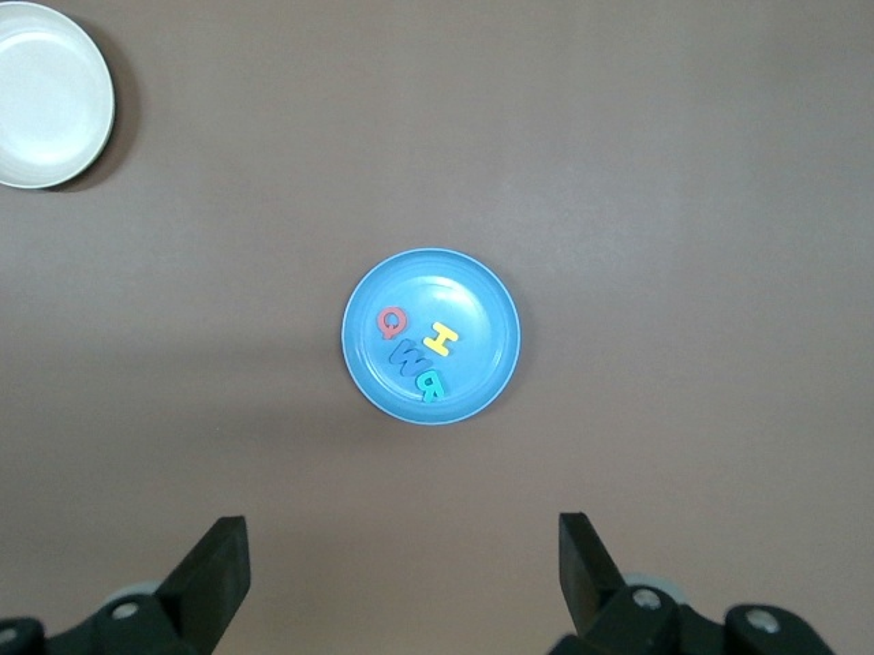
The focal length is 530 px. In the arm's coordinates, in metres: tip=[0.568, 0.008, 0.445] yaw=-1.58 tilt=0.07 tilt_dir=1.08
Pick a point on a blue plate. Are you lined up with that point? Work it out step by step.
Blue plate: at (432, 337)
Spot straight below the gripper: (452, 349)
Offset right in the image ≈ -0.022 m
Offset up in the image ≈ 0.015 m
Image right, in the arm's axes = (cos(yaw), sin(yaw)) = (cos(-1.58), sin(-1.58)) = (-0.009, -1.000)
Image up, in the arm's axes = (-sin(yaw), cos(yaw)) = (1.000, -0.009)
Move = offset right · image right + offset up · image up = -0.022 · (-0.009, -1.000) + 0.015 · (1.000, -0.009) = (0.015, 0.022) m
Goal = tip + move = (0.568, 0.008) + (0.015, 0.022) = (0.583, 0.030) m
Distance to move = √(0.015² + 0.022²) = 0.027 m
Lined up (within 0.02 m)? 0.027 ≥ 0.02, so no
